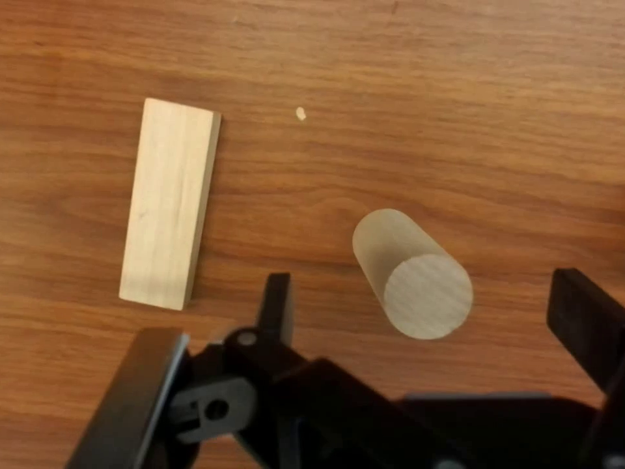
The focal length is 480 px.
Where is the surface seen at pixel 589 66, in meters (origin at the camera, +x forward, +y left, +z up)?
(0.200, -0.120, 0.073)

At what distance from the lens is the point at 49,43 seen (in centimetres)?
21.9

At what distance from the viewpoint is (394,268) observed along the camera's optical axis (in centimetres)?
15.7

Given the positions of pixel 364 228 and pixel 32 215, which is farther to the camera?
pixel 32 215

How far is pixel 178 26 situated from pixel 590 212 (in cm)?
20.3

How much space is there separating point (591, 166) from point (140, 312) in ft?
0.732

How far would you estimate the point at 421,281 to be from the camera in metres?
0.157

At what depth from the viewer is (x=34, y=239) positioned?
237 mm

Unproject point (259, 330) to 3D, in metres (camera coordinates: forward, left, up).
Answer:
(0.119, 0.013, -0.024)

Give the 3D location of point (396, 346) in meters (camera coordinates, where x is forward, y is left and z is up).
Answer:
(0.234, -0.041, -0.056)

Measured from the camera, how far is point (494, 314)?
0.742ft

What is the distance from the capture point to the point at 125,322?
24.2cm

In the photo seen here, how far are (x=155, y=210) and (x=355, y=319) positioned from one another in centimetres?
10.6

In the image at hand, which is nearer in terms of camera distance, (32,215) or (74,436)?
(32,215)

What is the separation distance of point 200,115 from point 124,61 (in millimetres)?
46

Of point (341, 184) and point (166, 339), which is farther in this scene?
point (341, 184)

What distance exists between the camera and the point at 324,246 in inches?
8.92

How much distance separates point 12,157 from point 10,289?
64 mm

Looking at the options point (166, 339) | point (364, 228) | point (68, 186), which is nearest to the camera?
point (166, 339)

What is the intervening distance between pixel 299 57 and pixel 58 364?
192mm

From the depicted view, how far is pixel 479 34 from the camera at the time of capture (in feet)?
0.663

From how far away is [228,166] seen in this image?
223mm

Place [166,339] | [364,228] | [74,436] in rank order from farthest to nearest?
[74,436], [364,228], [166,339]
